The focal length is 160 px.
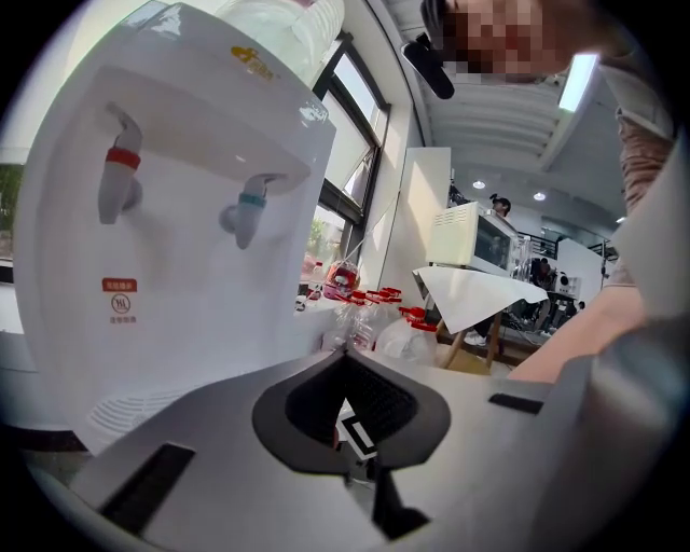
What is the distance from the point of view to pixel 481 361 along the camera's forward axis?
68.8 cm

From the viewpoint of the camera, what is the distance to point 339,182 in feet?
3.98

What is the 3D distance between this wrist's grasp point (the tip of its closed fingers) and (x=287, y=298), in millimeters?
130

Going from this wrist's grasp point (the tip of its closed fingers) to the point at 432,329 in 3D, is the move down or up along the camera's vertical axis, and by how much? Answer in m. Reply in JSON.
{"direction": "down", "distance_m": 0.157}

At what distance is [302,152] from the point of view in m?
0.16

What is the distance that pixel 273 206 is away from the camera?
17.2 cm

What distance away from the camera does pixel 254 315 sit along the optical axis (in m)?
0.19

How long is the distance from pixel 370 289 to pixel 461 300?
35.78 inches

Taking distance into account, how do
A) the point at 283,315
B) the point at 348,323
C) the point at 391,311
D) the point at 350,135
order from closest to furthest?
the point at 283,315 < the point at 348,323 < the point at 391,311 < the point at 350,135

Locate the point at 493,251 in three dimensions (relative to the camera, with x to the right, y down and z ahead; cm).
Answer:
(64.1, -9.3, 55.1)

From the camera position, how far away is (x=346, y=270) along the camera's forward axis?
1.08 metres

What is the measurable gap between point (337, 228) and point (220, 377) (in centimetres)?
141.6

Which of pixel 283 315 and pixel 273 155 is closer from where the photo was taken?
pixel 273 155

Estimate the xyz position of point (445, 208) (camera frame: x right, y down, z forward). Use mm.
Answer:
(786, -501, 1088)

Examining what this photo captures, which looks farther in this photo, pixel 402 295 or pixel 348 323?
pixel 402 295

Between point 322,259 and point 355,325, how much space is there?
2.631 ft

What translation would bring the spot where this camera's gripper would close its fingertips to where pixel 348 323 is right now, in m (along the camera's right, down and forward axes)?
(0.015, 0.184, 0.633)

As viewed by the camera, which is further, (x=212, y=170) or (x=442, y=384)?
(x=212, y=170)

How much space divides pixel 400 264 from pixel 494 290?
870mm

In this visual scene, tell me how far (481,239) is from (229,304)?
0.77 meters

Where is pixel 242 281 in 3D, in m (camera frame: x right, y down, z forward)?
(-0.117, 0.010, 0.170)

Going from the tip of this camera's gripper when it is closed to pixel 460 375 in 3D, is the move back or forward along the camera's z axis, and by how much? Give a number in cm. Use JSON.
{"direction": "back", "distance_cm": 5.5}

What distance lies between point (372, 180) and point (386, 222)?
455 mm

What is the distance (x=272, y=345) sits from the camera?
0.21 m

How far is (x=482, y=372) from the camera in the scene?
0.59 meters

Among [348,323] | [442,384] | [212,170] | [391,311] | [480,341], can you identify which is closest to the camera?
[442,384]

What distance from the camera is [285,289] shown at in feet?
0.67
